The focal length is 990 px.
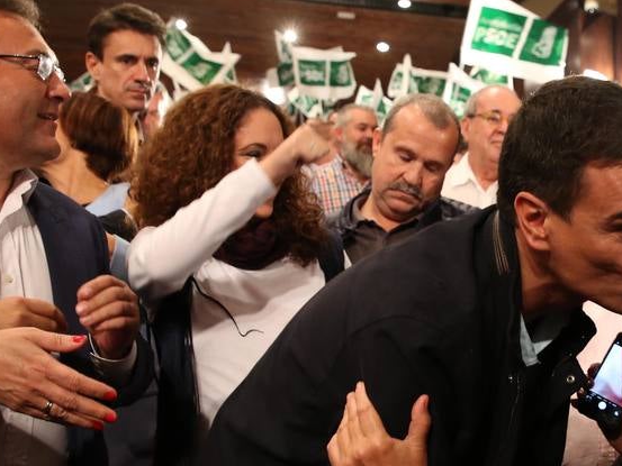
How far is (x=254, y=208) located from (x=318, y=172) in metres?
2.82

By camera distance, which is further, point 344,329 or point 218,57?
point 218,57

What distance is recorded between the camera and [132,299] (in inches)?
75.7

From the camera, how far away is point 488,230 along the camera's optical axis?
1590 millimetres

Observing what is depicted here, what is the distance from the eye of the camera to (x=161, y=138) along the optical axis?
2.68 meters

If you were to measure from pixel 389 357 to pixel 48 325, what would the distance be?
2.06ft

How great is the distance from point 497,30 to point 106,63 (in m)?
2.12

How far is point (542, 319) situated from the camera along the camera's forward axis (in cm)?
167

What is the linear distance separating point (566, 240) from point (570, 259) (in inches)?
1.3

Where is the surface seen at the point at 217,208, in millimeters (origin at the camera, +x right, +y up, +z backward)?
(-199, 51, -2266)

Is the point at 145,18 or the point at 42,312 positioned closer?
the point at 42,312

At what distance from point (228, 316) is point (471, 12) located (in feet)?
9.50

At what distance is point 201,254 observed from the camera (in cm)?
227

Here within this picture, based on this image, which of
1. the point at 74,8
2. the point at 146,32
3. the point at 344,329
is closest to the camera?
the point at 344,329

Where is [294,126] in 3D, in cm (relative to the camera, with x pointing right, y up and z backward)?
(-4, 29, -283)

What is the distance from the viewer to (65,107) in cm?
344

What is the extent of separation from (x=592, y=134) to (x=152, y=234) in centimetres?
115

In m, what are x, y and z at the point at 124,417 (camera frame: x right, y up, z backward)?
(-0.42, -0.42, -2.32)

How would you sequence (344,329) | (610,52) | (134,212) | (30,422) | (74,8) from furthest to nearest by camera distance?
1. (74,8)
2. (610,52)
3. (134,212)
4. (30,422)
5. (344,329)

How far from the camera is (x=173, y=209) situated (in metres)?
2.61

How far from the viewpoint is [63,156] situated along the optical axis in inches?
132

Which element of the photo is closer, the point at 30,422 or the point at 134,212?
the point at 30,422

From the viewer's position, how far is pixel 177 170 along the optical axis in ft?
8.56
